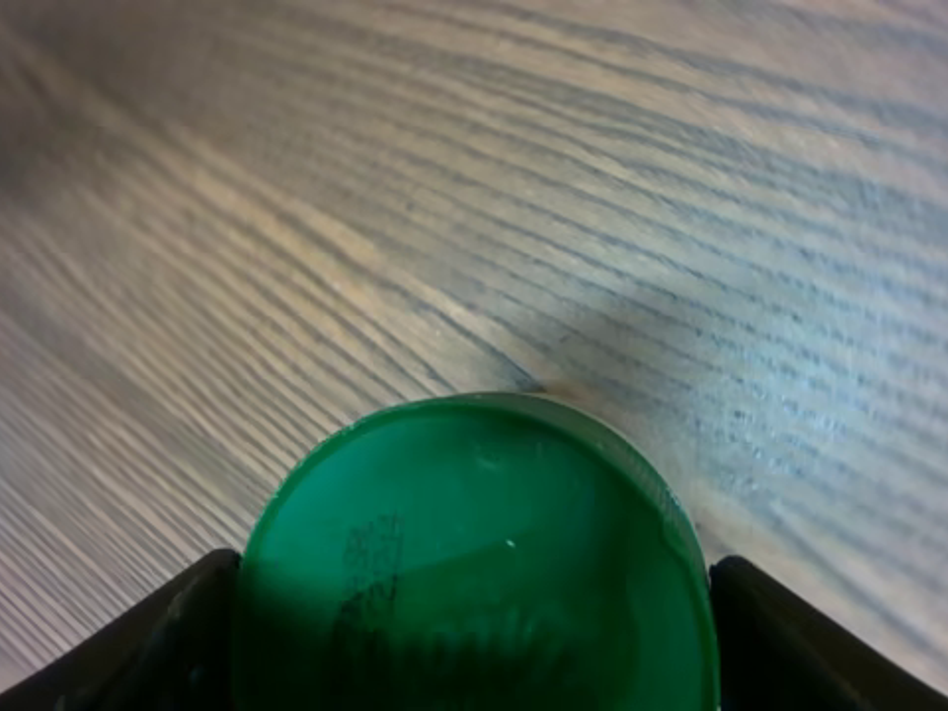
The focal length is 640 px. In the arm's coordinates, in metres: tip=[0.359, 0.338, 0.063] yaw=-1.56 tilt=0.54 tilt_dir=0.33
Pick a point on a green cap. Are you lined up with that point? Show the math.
Green cap: at (474, 575)
Spot straight below the gripper: (492, 588)
Offset right in the image: about 0.003 m
Offset up in the image: about 0.008 m
Image right, in the arm's axes = (cos(yaw), sin(yaw)) = (cos(-1.56), sin(-1.56)) = (0.011, -1.000)
Image up, in the arm's axes = (-sin(yaw), cos(yaw)) = (1.000, 0.011)
Move = offset right * image right + offset up * image up = 0.003 * (0.011, -1.000) + 0.008 * (1.000, 0.011) = (0.008, -0.003) m
Goal = tip + move = (0.359, 0.338) + (0.008, -0.003) = (0.367, 0.335) m
Distance to move = sqrt(0.008^2 + (-0.003)^2) = 0.009 m
Lined up (within 0.02 m)? 0.009 < 0.02, so yes
